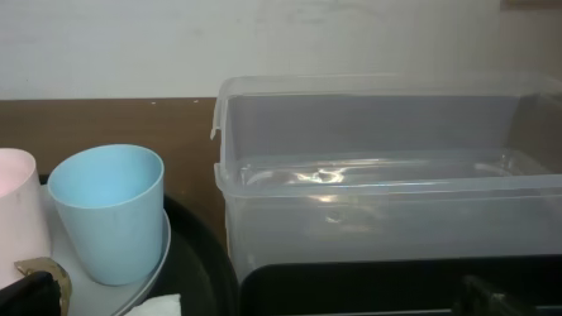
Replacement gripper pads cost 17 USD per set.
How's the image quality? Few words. Dim and slightly blurry
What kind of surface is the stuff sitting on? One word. Table
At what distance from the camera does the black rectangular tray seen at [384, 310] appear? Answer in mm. 297 mm
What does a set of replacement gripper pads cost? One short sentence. A set costs 17 USD.
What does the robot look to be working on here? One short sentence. It seems to be handling or sorting plastic cups and containers.
